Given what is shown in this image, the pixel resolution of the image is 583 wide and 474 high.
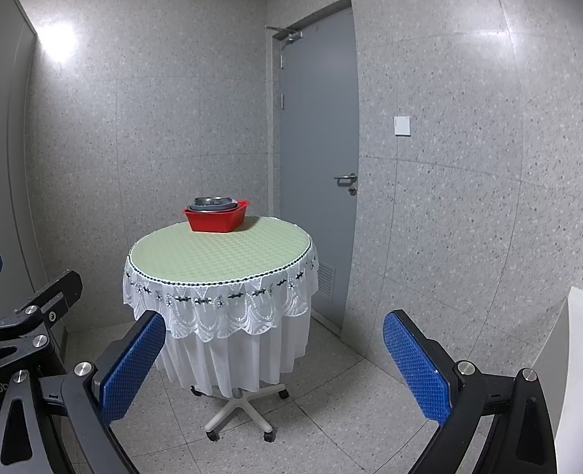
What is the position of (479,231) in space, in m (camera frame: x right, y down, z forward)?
(0.893, -0.029, 1.043)

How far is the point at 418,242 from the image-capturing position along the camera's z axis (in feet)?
4.39

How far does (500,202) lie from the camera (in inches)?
36.55

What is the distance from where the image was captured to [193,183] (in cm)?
202.7

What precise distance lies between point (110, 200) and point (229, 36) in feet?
5.60

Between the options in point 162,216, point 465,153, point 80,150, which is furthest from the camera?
point 162,216

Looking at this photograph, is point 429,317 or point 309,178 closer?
point 429,317

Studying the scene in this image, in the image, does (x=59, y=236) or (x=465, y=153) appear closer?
(x=465, y=153)

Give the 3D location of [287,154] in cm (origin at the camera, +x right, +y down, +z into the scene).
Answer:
(-3.1, -71.4, 224.0)

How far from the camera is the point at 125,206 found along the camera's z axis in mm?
1738

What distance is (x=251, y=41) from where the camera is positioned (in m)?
1.95

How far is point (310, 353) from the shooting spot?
1820mm

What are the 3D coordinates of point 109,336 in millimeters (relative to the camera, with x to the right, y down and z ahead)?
(-1493, 826, 1740)

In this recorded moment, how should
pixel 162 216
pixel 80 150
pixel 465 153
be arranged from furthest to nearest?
pixel 162 216 > pixel 80 150 > pixel 465 153

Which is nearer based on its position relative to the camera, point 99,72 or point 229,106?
point 99,72

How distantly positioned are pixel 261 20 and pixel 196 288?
2.53 m

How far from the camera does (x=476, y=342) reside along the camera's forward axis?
42.34 inches

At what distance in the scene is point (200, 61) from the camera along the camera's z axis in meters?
1.76

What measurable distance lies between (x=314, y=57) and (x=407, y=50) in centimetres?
85.2

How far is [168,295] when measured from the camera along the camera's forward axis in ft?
2.17

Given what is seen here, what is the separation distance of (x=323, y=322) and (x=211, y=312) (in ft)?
5.39

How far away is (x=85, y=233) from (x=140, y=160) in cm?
70.3

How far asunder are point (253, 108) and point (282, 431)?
240.5cm
